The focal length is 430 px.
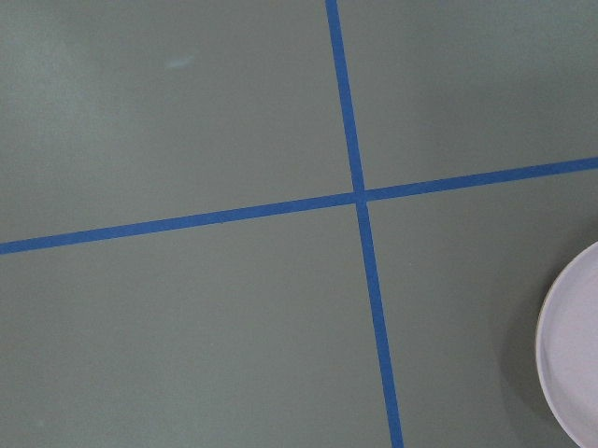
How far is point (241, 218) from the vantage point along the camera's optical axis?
38.2 cm

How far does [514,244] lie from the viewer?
372 millimetres

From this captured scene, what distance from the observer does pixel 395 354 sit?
1.220ft

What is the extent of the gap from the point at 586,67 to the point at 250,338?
0.376m

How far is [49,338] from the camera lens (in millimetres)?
383

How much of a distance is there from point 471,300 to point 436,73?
0.656ft

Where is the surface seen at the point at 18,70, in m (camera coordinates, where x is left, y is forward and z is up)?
(0.257, 0.394, 0.142)

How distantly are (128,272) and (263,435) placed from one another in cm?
18.5

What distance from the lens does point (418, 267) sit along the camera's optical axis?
0.374 m

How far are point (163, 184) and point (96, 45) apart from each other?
142 mm

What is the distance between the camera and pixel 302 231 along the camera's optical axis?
0.379 m

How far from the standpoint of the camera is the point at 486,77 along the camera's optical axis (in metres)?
0.380

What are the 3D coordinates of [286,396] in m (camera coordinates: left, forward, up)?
(0.011, 0.374, -0.147)

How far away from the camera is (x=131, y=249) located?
0.384m

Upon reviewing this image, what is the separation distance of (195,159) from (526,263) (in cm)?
30.1

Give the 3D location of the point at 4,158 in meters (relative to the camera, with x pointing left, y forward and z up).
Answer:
(0.267, 0.391, 0.061)

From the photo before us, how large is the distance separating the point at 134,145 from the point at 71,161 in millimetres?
59

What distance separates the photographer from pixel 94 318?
1.254ft
